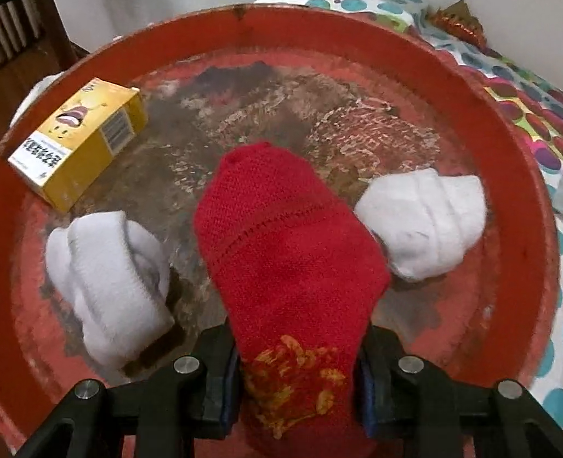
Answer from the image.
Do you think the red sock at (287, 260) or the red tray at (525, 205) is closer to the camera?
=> The red sock
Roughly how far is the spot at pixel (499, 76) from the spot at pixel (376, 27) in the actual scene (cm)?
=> 14.0 cm
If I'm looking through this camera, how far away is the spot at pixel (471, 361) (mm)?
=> 126 mm
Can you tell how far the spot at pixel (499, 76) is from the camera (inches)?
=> 9.6 in
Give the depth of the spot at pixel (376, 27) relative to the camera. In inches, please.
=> 8.2 in
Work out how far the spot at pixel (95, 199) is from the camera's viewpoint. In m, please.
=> 0.179 m
